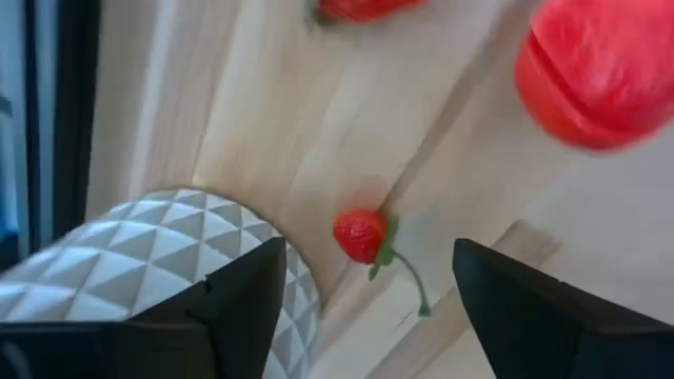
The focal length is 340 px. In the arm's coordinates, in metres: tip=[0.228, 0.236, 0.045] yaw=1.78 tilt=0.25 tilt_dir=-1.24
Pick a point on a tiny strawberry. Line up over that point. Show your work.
Tiny strawberry: at (359, 234)
Going straight down, the gripper lands at: (387, 204)
Gap right in the image ~ -0.009 m
Gap up in the image ~ -0.007 m
Image right, in the arm's axes = (cos(yaw), sin(yaw)) = (cos(1.78), sin(1.78)) = (-0.208, 0.978)
Image up, in the arm's axes = (-sin(yaw), cos(yaw)) = (-0.978, -0.208)
Move = gap right * image right + gap up * image up = -0.009 * (-0.208, 0.978) + (-0.007) * (-0.978, -0.208) = (0.009, -0.007) m
Target = tip + move = (0.228, 0.236) + (0.009, -0.007) = (0.237, 0.229) m
Distance to move = sqrt(0.009**2 + (-0.007)**2) = 0.011 m
Lined up to begin with (within 0.02 m)? 0.011 < 0.02, so yes
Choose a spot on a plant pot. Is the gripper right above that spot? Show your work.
Plant pot: at (138, 262)
Going straight down, the gripper lands at: (387, 204)
Gap right in the image ~ -0.075 m
Gap up in the image ~ -0.005 m
Image right, in the arm's axes = (cos(yaw), sin(yaw)) = (cos(1.78), sin(1.78)) = (-0.208, 0.978)
Image up, in the arm's axes = (-sin(yaw), cos(yaw)) = (-0.978, -0.208)
Move = gap right * image right + gap up * image up = -0.075 * (-0.208, 0.978) + (-0.005) * (-0.978, -0.208) = (0.020, -0.072) m
Target = tip + move = (0.228, 0.236) + (0.020, -0.072) = (0.248, 0.164) m
Distance to move = sqrt(0.020**2 + (-0.072)**2) = 0.075 m
Lined up (within 0.02 m)? 0.075 >= 0.02, so no
